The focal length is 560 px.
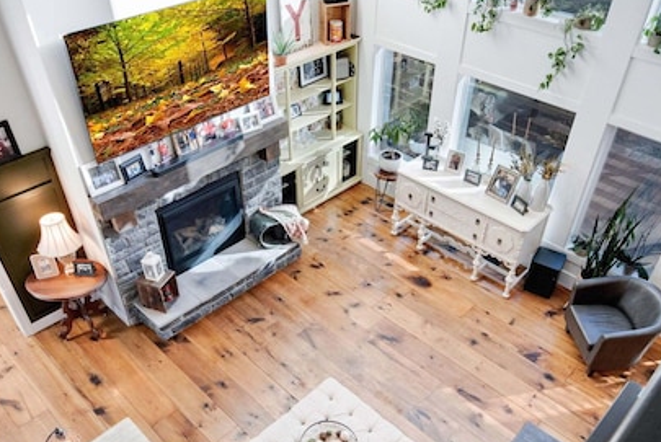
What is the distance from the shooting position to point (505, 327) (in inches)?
197

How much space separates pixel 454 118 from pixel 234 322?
2.91 m

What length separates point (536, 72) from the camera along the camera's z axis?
15.7 feet

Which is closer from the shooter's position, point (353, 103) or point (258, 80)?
point (258, 80)

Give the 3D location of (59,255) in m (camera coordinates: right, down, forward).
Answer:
(-2.12, 0.27, 4.37)

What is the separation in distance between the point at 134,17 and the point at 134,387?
2.79 meters

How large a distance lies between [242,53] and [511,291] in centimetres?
329

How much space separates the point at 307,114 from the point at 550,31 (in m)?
2.60

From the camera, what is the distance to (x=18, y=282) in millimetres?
4634

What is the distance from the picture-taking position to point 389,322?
5037 millimetres

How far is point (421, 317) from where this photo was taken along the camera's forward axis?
5088 millimetres

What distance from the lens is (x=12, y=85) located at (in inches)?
161

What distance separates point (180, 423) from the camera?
4171 millimetres

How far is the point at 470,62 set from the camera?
17.1 ft

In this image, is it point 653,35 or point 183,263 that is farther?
point 183,263

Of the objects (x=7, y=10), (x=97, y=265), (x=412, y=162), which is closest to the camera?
(x=7, y=10)

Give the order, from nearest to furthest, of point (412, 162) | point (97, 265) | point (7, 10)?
point (7, 10) < point (97, 265) < point (412, 162)

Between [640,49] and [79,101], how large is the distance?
400 cm

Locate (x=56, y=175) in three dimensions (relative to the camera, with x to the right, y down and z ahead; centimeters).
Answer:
(-219, -36, 451)

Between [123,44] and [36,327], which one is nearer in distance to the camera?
[123,44]

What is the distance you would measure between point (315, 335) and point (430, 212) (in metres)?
1.73

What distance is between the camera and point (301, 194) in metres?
6.25

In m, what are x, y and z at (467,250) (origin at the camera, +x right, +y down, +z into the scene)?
(1.40, 0.31, 5.71)
